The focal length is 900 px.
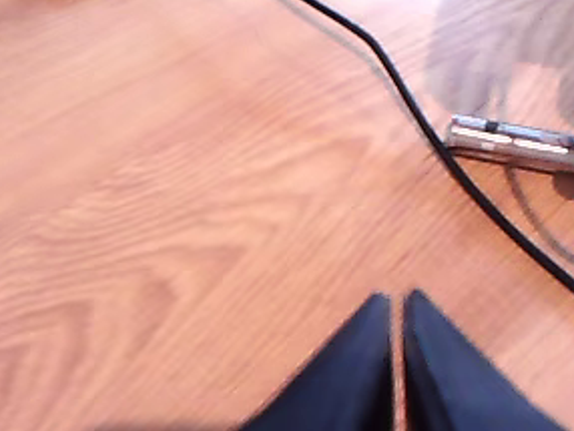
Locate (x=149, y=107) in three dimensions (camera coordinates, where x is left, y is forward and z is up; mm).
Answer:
(59, 398, 47)

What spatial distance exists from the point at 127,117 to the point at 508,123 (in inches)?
6.51

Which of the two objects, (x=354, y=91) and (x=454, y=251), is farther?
(x=354, y=91)

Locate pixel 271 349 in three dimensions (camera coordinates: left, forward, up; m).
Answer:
(0.005, 0.338, -0.049)

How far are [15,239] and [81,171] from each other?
3.7 centimetres

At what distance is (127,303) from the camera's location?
1.144 feet

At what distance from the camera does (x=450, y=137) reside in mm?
374

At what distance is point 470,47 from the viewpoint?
0.414 meters

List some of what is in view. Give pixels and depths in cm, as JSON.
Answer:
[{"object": "pointer", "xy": [532, 147], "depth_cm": 36.5}]

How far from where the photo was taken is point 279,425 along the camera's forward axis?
0.095m

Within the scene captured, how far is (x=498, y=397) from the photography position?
98 mm

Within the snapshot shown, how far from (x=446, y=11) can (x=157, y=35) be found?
0.451 ft

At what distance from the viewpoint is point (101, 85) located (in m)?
0.405

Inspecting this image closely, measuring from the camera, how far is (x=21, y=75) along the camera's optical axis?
0.409m

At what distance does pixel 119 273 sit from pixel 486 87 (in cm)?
17.8

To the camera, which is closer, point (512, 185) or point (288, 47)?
point (512, 185)

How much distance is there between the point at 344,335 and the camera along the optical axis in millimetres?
118

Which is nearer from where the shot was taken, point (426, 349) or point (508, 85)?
point (426, 349)
